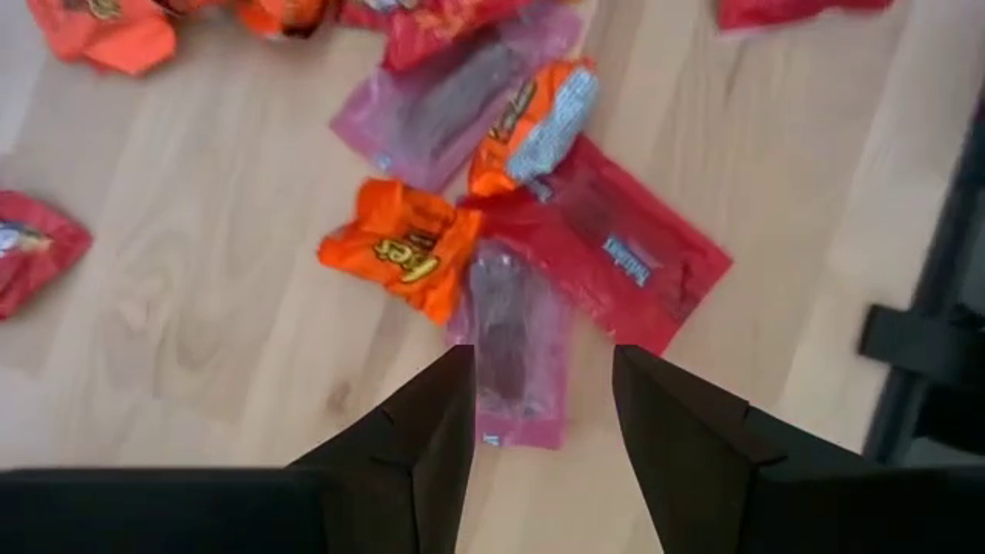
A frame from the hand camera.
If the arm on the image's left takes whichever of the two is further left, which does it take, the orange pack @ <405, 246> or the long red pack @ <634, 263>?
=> the orange pack
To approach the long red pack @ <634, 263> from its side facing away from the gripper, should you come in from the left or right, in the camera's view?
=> right
